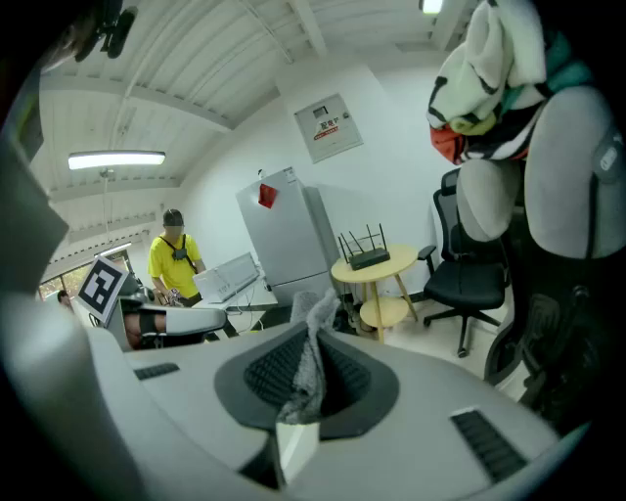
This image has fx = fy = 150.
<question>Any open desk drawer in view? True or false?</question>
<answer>False.</answer>
